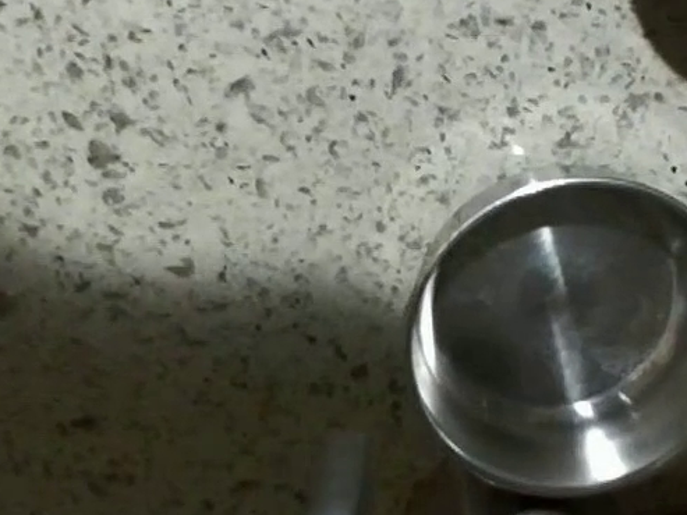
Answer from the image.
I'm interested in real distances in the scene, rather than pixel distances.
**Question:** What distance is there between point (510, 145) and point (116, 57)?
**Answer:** 5.0 inches

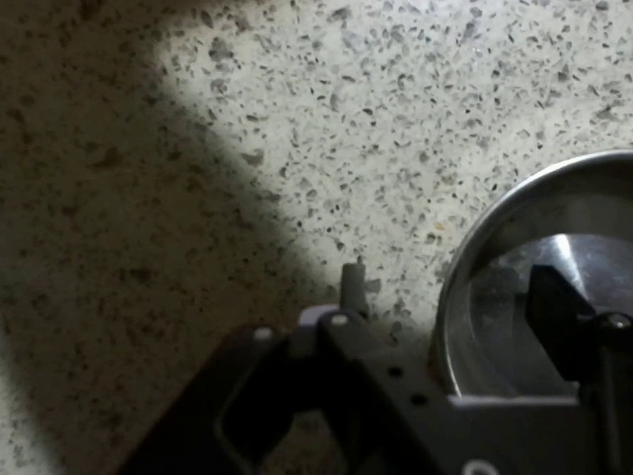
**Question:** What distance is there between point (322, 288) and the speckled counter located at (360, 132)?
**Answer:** 2.5 inches

